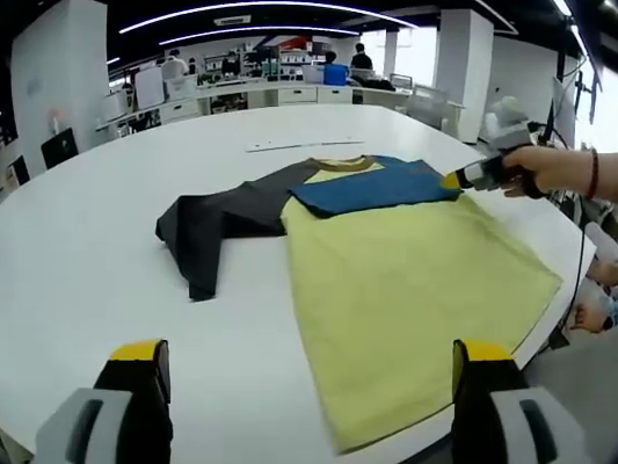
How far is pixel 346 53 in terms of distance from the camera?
199.71 inches

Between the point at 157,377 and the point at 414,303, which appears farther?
the point at 414,303

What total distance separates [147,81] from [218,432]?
102.00 inches

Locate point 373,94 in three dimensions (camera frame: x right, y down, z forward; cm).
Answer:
(77.5, -165.1, 253.6)

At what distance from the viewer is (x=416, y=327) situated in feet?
0.619

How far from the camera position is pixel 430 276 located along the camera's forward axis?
23.6cm

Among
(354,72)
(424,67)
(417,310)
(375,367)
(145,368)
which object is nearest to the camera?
(145,368)

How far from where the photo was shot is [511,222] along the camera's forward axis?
327 mm

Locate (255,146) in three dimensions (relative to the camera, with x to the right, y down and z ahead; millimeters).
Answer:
(-125, -201, 544)

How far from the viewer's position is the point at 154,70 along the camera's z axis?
156.3 centimetres

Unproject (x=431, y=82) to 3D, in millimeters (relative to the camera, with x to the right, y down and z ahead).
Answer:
(2516, -3088, 3891)

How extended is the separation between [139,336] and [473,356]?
0.827 ft

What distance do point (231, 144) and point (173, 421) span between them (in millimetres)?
585

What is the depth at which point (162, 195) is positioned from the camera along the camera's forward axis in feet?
1.240

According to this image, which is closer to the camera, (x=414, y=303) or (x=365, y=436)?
(x=365, y=436)

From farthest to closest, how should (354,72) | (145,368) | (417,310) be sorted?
(354,72)
(417,310)
(145,368)

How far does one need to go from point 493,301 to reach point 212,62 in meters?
6.494

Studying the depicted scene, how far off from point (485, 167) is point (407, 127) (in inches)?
22.85

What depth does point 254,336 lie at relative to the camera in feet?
0.614

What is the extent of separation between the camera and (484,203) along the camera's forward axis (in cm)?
36.7

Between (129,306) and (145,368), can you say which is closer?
(145,368)

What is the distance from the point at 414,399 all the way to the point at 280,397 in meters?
0.100

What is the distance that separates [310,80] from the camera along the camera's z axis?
2.517 m
